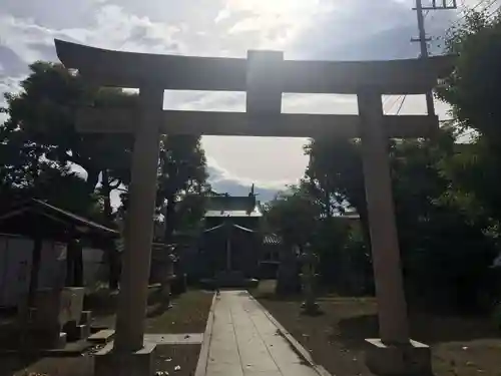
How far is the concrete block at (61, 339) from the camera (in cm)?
1040.6
